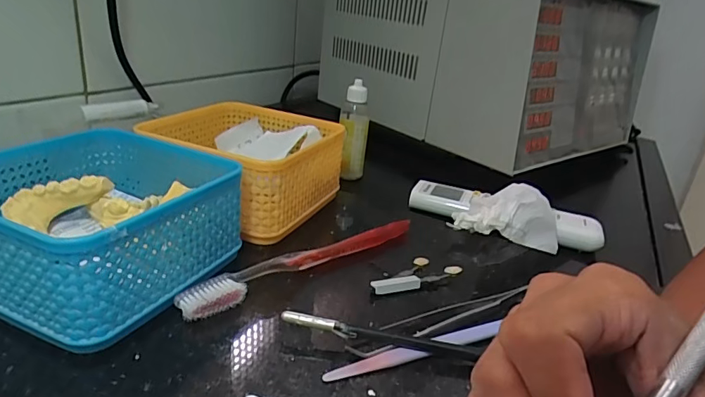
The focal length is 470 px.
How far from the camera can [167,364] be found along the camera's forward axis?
22.6 centimetres

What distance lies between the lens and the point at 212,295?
0.852 feet

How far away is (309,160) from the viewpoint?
352mm

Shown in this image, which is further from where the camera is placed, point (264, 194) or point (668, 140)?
point (668, 140)

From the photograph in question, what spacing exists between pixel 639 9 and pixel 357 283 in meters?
0.590

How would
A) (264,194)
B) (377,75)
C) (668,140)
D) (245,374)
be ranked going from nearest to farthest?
(245,374), (264,194), (377,75), (668,140)

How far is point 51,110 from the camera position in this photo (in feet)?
1.305

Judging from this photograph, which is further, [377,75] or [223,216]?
[377,75]

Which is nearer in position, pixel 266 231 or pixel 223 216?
pixel 223 216

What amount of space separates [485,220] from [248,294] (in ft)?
0.645

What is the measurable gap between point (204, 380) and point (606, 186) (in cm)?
69.2

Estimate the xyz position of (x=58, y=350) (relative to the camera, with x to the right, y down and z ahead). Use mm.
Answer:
(-142, 74, 226)

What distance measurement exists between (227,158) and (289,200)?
0.180ft

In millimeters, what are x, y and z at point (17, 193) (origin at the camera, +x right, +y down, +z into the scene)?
(-208, -3, 291)

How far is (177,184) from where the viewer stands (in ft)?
1.052

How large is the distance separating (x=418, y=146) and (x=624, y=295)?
0.472 m

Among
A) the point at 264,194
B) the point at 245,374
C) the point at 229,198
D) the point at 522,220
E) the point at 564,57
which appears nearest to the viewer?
the point at 245,374

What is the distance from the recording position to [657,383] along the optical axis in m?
0.146

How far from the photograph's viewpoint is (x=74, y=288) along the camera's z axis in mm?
210

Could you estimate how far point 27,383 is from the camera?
0.680 feet

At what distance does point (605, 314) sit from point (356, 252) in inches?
8.19

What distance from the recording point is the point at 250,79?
2.464ft

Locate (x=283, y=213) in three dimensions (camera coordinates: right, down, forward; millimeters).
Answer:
(-50, 11, 337)
